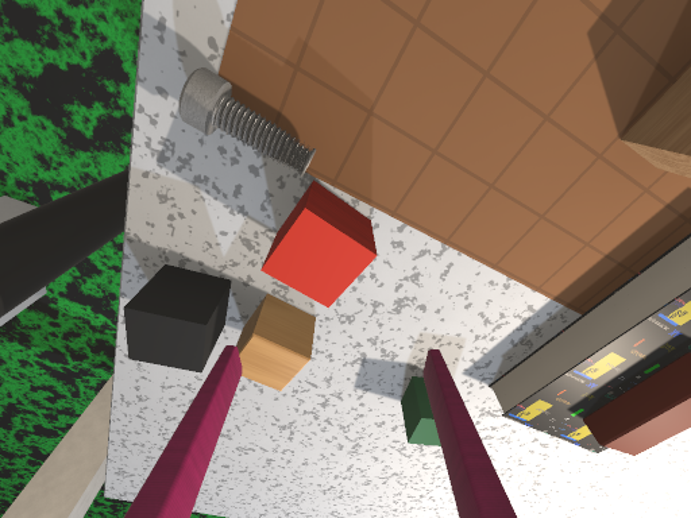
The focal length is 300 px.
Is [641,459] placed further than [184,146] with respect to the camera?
Yes

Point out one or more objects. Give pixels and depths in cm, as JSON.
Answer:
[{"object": "book", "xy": [603, 352], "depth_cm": 19.6}, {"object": "block", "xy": [321, 246], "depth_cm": 13.8}, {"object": "bolt", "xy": [236, 120], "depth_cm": 13.1}, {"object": "cube", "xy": [177, 319], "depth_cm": 16.0}]

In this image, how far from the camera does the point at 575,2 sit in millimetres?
124

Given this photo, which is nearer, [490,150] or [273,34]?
[273,34]

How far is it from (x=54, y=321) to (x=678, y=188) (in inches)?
74.72

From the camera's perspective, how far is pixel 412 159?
15.7 centimetres

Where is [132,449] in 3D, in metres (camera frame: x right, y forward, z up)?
(-0.226, 0.316, -0.203)

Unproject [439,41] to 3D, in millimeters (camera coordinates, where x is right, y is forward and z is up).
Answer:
(41, 130, 96)

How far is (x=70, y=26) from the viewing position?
77.0cm

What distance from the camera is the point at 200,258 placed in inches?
7.47

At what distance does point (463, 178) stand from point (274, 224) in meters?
0.111

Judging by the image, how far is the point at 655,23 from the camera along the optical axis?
12.7cm

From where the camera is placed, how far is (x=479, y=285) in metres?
0.201

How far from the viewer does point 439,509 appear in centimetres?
39.8

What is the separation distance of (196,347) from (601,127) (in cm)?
24.6

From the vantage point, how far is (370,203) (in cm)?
17.0

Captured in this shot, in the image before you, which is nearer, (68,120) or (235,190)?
(235,190)

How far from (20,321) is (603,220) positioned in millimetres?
1982
